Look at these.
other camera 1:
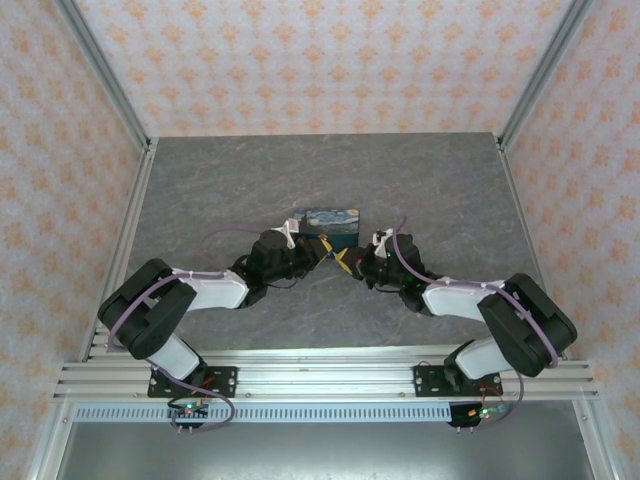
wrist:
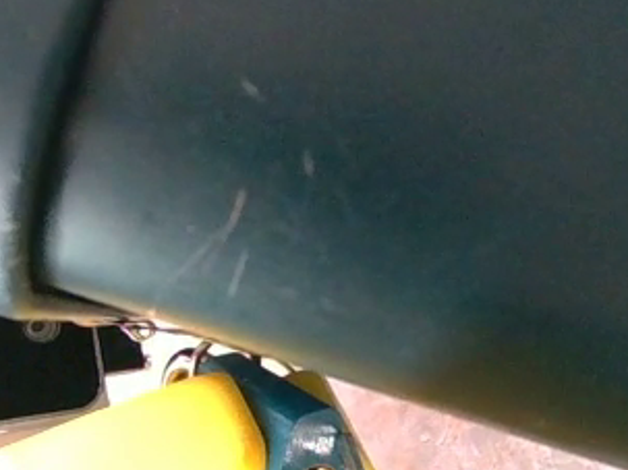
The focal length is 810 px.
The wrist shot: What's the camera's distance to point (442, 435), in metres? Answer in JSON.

{"answer_m": 0.348}

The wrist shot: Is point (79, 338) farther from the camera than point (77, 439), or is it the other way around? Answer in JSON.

{"answer": "point (79, 338)"}

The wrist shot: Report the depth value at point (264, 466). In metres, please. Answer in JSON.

{"answer_m": 0.106}

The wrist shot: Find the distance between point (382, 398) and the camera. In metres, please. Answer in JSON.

{"answer_m": 0.430}

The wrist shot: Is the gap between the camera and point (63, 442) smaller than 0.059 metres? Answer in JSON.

{"answer": false}

